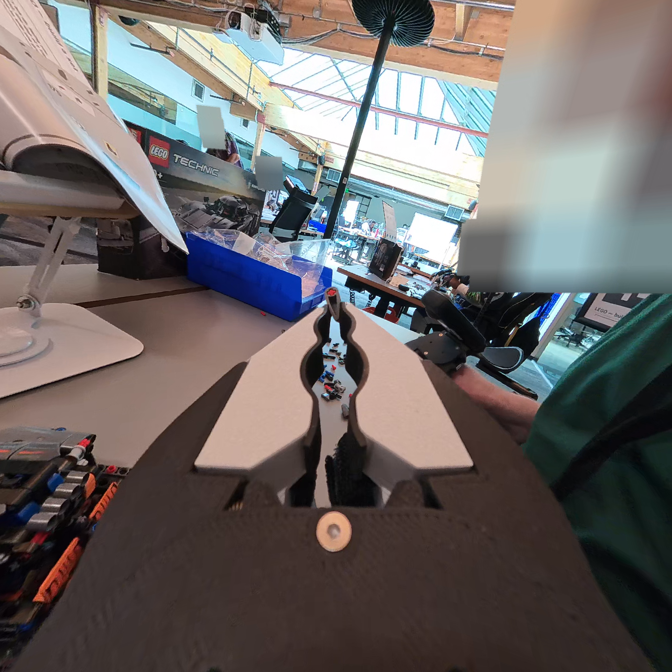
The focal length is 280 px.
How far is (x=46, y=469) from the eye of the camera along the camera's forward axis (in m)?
0.148

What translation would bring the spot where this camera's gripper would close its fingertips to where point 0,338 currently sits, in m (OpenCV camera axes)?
(-0.346, 0.018, 0.139)

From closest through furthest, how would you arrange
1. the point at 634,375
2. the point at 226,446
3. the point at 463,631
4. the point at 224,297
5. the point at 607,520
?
the point at 463,631 < the point at 226,446 < the point at 607,520 < the point at 634,375 < the point at 224,297

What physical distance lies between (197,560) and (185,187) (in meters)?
0.678

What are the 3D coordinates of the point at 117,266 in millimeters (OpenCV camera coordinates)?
(-415, -132, 535)

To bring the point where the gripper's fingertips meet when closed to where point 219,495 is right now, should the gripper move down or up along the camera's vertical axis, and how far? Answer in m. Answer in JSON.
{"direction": "down", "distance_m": 0.048}

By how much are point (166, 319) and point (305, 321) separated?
16.85 inches

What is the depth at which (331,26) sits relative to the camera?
3.721 m

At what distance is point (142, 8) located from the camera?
436.0 centimetres

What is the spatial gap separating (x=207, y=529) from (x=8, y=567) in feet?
0.563

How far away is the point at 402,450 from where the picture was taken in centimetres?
6.7

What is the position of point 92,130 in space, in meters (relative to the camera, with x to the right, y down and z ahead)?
(-0.291, -0.246, 0.337)

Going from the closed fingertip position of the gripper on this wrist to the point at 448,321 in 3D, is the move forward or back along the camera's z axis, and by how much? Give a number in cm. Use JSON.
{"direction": "forward", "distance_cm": 21.4}

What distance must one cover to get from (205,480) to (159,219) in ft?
1.341

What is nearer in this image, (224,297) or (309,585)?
(309,585)

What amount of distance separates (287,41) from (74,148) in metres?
5.287

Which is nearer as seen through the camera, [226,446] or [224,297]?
[226,446]

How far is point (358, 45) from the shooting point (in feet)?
12.075

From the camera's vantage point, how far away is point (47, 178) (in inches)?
9.54

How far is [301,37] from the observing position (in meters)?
3.803

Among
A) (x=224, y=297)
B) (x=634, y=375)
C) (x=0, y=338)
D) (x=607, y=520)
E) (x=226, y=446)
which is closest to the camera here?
(x=226, y=446)

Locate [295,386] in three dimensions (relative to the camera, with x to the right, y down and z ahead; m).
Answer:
(-0.012, 0.015, 0.084)

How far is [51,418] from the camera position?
24.3cm

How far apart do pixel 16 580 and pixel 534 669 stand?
218 mm

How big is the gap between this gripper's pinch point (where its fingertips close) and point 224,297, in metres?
0.522

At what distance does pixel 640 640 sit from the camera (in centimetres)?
16.8

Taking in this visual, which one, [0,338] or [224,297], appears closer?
[0,338]
